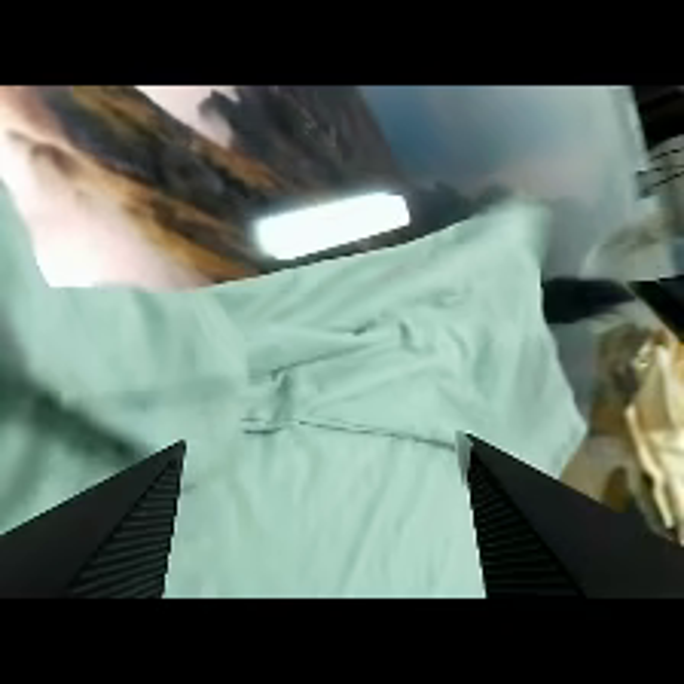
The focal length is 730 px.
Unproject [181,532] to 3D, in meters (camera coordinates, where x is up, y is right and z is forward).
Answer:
(-0.096, -0.073, 0.391)

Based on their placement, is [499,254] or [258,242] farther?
[499,254]

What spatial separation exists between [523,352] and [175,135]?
420mm

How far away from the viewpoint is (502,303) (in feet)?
2.274

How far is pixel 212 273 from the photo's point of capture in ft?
1.430

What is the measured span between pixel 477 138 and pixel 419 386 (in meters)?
0.285

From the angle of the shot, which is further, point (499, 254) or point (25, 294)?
point (499, 254)

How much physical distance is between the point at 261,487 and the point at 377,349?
15.0cm

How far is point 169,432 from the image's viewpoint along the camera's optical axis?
15.36 inches

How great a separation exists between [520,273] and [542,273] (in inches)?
2.40

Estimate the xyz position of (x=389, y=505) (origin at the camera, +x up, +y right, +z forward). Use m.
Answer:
(-0.109, 0.051, 0.529)

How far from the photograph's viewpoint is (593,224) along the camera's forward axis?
0.905 m

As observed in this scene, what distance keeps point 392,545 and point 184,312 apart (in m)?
0.235

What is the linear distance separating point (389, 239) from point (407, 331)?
0.246 feet

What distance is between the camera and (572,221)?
85.8 centimetres

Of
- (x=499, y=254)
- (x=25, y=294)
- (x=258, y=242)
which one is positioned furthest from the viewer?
(x=499, y=254)

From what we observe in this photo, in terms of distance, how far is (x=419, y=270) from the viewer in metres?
0.590

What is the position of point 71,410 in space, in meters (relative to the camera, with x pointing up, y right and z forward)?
(-0.027, -0.116, 0.346)

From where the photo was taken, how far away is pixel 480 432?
631mm

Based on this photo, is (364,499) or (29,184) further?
(364,499)

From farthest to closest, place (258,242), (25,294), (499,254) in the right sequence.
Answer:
(499,254) → (258,242) → (25,294)

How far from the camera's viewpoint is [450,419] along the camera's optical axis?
0.600 metres

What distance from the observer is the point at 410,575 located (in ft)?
1.740
